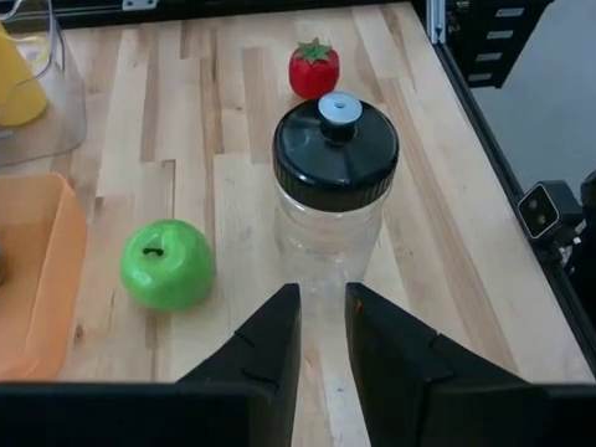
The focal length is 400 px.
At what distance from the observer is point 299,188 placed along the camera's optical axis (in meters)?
0.206

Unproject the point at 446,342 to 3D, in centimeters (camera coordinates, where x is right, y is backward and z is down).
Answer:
(2.6, -7.2, 2.1)

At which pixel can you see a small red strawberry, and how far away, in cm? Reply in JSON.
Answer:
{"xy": [313, 71], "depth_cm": 47.6}

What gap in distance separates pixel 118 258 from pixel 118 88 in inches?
10.26

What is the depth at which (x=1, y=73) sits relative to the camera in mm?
436

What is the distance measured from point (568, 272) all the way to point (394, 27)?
16.42 inches

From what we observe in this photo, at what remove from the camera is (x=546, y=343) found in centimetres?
36.0

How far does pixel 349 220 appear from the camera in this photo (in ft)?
0.736

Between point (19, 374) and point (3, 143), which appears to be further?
point (3, 143)

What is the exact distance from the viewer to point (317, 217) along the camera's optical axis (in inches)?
8.75

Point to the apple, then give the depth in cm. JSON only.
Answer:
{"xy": [167, 263], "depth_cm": 32.2}

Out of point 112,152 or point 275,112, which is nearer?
point 112,152

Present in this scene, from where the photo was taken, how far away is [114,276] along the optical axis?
15.30 inches

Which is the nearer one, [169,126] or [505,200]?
[505,200]

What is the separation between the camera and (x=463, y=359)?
6.6 cm

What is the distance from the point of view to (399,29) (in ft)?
1.984

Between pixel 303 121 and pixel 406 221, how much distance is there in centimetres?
24.7

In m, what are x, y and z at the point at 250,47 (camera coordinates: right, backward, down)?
(-0.069, -0.578, -0.253)

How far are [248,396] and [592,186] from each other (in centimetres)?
106.0
